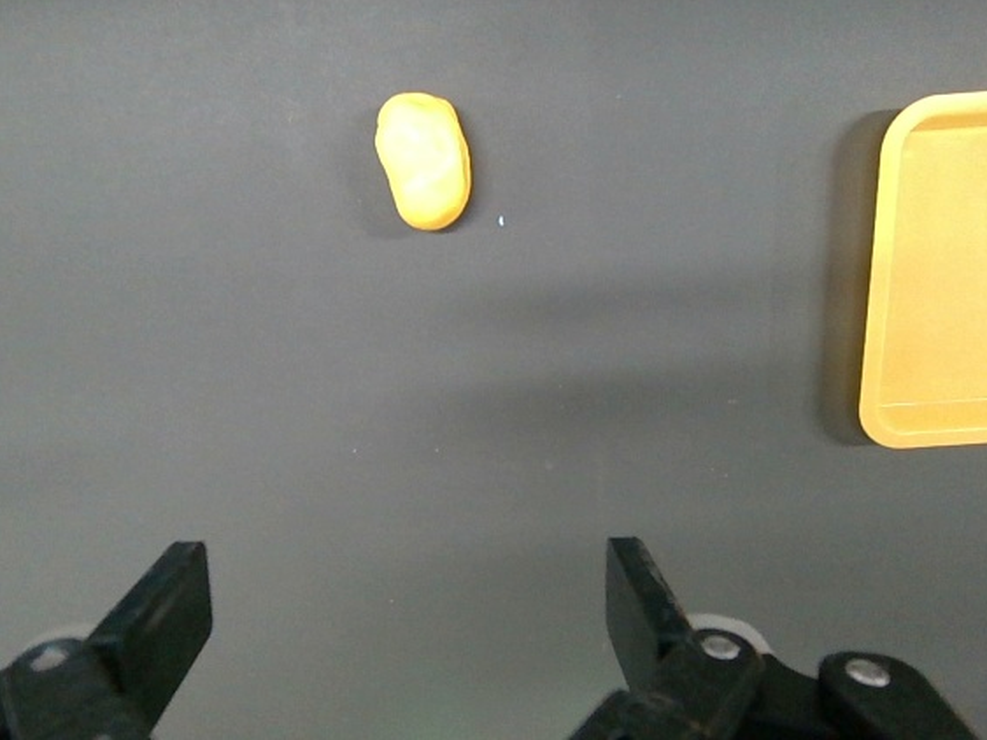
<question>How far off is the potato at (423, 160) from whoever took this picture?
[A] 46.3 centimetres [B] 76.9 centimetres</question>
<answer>[A]</answer>
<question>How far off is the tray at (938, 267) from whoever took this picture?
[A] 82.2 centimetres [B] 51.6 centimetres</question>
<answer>[B]</answer>
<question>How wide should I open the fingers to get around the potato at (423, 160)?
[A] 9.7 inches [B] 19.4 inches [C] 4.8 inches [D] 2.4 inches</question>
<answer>[D]</answer>
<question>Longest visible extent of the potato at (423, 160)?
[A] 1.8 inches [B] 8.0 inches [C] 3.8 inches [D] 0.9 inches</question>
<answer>[C]</answer>
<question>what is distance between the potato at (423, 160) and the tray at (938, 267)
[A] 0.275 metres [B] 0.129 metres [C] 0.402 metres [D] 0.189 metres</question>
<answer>[C]</answer>
